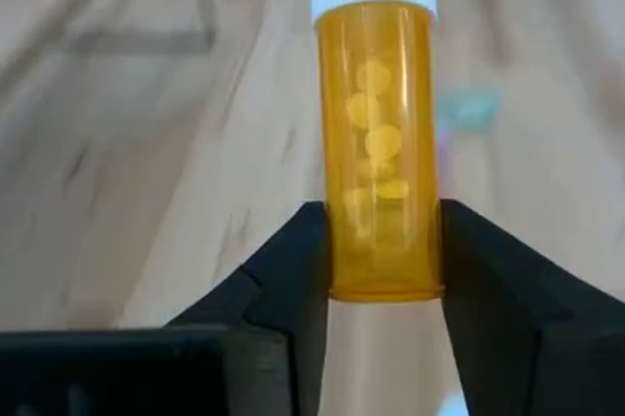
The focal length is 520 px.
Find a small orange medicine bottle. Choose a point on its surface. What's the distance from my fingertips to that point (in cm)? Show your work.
Where the fingertips would meet: at (378, 227), depth ≈ 11.0 cm
Small orange medicine bottle: at (373, 5), depth ≈ 9.7 cm
Forward = object depth - fingertip depth = 9.7 - 11.0 = -1.3 cm
Right of the fingertips ≈ -0.2 cm
Down from the fingertips ≈ -4.3 cm
Straight-line distance = √(forward² + right² + down²) = √((-1.3)² + (-0.2)² + (-4.3)²) = 4.5 cm
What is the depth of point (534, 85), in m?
0.444
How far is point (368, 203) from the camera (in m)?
0.093
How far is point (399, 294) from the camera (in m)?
0.090
